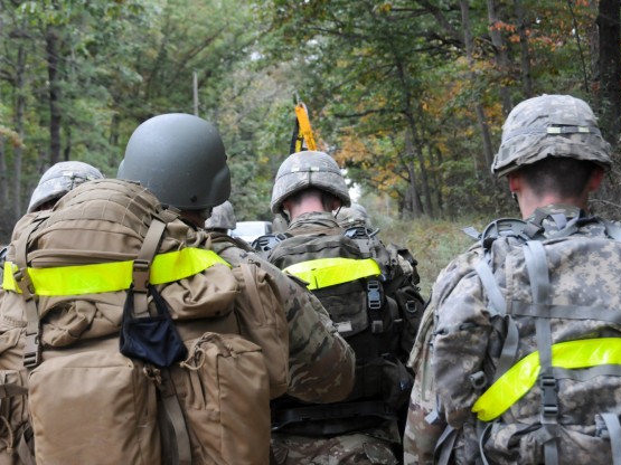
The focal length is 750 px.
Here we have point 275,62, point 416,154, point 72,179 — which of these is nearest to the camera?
point 72,179

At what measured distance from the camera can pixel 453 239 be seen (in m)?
14.5

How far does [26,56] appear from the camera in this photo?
28281 millimetres

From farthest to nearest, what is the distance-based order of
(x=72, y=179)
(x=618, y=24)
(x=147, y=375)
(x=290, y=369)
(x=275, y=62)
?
(x=275, y=62)
(x=618, y=24)
(x=72, y=179)
(x=290, y=369)
(x=147, y=375)

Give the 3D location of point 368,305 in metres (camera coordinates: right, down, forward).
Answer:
(0.29, 0.36, 3.68)

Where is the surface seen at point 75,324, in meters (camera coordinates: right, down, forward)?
(-0.64, 0.25, 2.07)

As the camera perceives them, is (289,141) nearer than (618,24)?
No

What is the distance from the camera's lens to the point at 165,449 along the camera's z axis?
2.10m

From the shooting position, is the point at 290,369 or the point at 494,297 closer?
the point at 494,297

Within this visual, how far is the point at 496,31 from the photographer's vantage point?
13.5 meters

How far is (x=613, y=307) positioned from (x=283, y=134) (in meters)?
17.3

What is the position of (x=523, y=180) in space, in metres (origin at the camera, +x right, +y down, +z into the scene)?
(0.77, -0.19, 2.71)

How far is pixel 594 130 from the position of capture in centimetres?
271

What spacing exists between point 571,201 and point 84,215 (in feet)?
5.37

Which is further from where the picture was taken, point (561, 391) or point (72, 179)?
point (72, 179)

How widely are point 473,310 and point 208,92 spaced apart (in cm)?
3445

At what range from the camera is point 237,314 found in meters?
2.29

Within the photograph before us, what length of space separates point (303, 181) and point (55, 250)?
236cm

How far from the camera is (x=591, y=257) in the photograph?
90.4 inches

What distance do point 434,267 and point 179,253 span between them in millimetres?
10255

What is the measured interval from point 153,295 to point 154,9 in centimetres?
1701

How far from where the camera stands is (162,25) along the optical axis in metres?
32.8

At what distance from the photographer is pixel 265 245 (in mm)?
4255
